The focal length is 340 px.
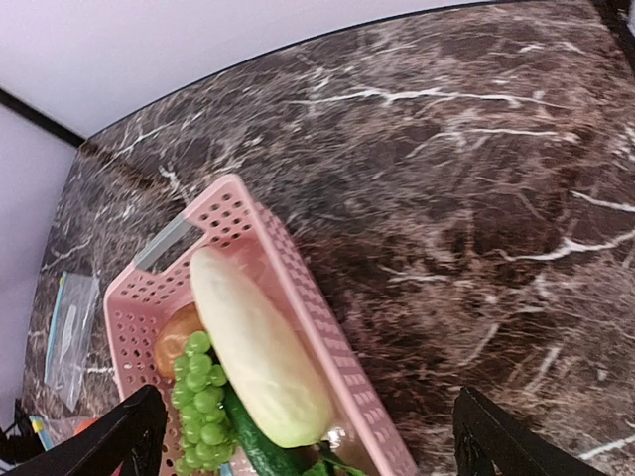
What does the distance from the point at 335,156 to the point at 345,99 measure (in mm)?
77

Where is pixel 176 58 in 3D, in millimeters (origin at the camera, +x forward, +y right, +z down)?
(513, -234, -320)

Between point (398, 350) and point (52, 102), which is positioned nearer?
point (398, 350)

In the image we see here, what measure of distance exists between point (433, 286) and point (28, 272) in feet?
2.969

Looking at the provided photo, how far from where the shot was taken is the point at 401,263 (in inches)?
10.90

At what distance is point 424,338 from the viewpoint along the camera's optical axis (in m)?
0.248

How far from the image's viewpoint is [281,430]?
20.5 centimetres

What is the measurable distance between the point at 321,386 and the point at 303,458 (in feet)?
0.217

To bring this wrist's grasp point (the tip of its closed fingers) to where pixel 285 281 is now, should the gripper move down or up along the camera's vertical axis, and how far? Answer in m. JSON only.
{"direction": "up", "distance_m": 0.024}

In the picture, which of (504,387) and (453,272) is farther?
(453,272)

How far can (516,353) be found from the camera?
211mm

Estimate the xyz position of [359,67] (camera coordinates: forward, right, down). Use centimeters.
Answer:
(37.2, 6.2, -20.6)

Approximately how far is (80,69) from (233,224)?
558 mm

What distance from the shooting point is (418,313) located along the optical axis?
25.7cm

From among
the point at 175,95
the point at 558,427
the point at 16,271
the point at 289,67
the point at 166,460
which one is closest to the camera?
the point at 558,427

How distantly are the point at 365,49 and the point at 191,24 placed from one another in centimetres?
28.1

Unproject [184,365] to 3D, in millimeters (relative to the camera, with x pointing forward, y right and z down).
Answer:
(256, -103, 105)

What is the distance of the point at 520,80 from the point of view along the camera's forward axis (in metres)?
0.272

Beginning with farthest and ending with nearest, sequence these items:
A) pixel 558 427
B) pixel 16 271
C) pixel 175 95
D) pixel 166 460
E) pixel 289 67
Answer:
pixel 16 271 > pixel 175 95 > pixel 289 67 > pixel 166 460 > pixel 558 427

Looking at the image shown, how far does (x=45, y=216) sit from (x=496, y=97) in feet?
3.227

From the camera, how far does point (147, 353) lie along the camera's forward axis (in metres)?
0.324

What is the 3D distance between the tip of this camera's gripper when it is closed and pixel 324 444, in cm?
17.4

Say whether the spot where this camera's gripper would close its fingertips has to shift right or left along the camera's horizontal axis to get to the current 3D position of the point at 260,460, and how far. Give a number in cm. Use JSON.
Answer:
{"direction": "left", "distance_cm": 3.8}

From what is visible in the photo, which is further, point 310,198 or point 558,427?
point 310,198

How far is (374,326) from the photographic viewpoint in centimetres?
27.0

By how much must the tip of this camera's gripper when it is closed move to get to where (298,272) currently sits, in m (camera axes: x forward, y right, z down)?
(0.168, -0.008, -0.026)

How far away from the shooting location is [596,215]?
0.207m
